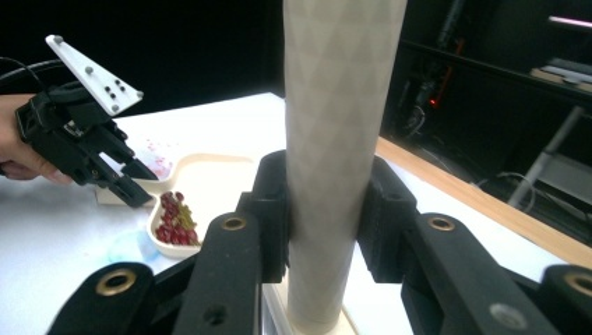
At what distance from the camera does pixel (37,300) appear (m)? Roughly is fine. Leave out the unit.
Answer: 0.25
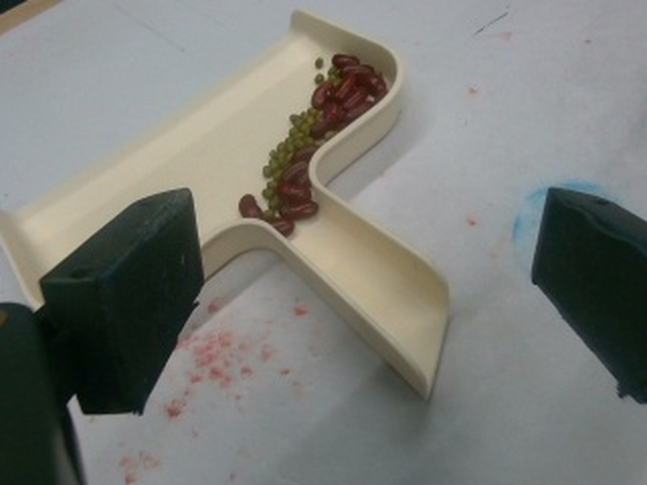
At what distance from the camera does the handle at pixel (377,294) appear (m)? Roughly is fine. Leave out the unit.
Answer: 0.15
